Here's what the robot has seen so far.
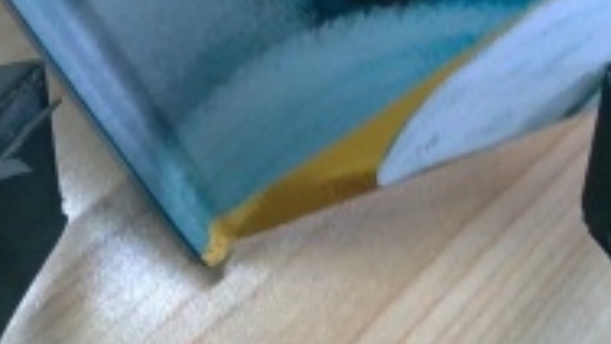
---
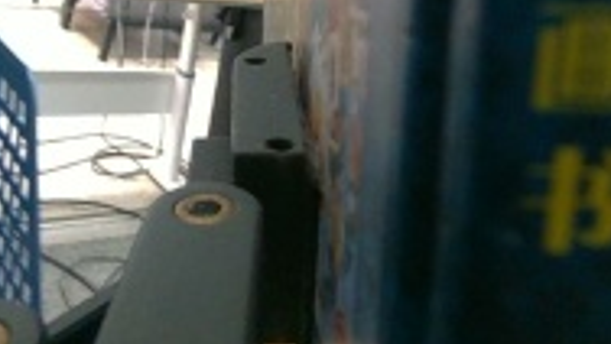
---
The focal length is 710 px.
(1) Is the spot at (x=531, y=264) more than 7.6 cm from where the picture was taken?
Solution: no
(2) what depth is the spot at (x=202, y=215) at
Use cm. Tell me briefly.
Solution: The depth is 8.2 cm.
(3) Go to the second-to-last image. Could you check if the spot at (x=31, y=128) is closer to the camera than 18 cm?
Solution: yes
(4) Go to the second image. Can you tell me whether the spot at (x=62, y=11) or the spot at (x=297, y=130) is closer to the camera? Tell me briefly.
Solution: the spot at (x=297, y=130)
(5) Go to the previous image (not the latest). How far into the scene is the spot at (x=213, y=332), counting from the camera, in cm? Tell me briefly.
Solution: Its depth is about 11.5 cm.
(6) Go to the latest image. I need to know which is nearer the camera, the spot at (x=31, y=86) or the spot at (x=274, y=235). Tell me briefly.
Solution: Looks like the spot at (x=274, y=235).
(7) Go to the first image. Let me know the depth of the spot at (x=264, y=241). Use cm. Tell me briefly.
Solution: I'd say 12.2 cm.
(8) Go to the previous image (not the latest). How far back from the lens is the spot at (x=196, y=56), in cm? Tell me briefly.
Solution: It's 9.9 cm away.
